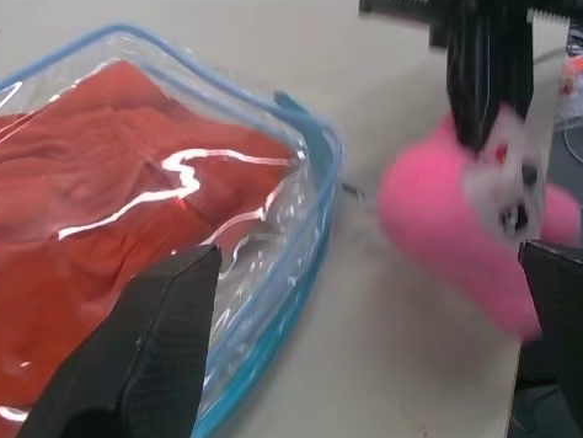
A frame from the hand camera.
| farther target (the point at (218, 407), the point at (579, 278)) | the point at (218, 407) |
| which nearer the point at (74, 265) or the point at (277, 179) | the point at (74, 265) |
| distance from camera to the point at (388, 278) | 10.1 in |
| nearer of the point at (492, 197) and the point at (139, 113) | the point at (492, 197) |
